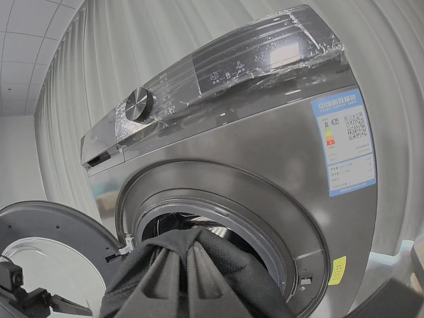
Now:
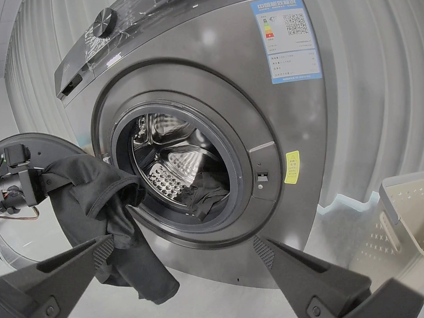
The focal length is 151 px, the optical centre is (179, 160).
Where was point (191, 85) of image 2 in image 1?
[236, 191]
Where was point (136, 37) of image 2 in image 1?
[175, 131]
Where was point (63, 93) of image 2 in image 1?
[88, 163]
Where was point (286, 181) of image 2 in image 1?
[330, 283]
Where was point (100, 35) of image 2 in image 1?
[133, 119]
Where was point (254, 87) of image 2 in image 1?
[308, 199]
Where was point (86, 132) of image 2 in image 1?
[110, 208]
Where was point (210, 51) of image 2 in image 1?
[262, 158]
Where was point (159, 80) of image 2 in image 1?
[199, 180]
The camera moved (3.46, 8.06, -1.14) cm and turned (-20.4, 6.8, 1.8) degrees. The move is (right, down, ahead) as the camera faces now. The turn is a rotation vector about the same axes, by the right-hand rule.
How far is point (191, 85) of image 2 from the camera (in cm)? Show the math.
Match in image 1: (236, 191)
Lens distortion: too large to triangulate
Depth ≈ 21.1 cm
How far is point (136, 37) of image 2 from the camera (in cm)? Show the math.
Match in image 1: (175, 131)
Lens distortion: too large to triangulate
Depth ≈ 19.6 cm
